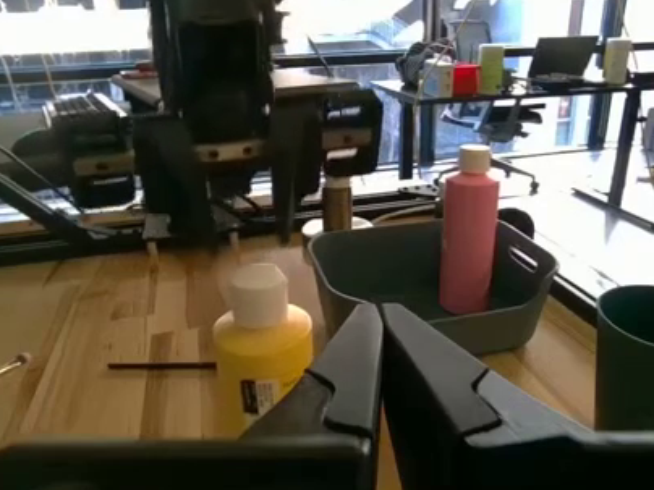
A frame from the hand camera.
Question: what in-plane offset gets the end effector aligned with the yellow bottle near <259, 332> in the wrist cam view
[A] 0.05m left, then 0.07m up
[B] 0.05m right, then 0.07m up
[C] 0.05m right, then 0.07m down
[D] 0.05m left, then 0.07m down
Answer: [D] 0.05m left, then 0.07m down

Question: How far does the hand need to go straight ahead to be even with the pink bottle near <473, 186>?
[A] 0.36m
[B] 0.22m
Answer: [A] 0.36m

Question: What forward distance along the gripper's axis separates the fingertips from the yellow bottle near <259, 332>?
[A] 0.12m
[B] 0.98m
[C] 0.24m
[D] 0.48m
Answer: [A] 0.12m

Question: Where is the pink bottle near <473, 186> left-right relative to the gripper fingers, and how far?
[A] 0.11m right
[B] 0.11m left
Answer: [A] 0.11m right

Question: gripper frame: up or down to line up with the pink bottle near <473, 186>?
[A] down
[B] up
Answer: [A] down

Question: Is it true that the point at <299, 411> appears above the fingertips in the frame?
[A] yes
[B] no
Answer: [B] no

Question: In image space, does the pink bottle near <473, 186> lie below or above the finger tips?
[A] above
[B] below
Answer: [A] above

